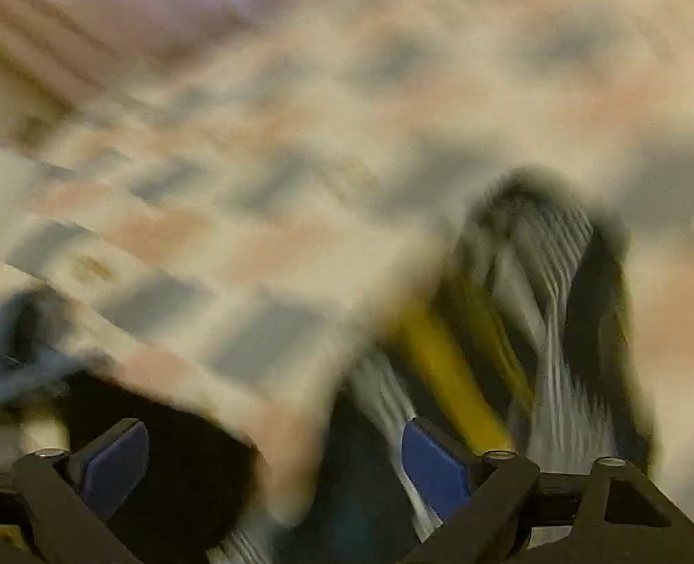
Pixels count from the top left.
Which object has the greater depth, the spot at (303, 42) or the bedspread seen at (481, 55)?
The farther one is the spot at (303, 42).
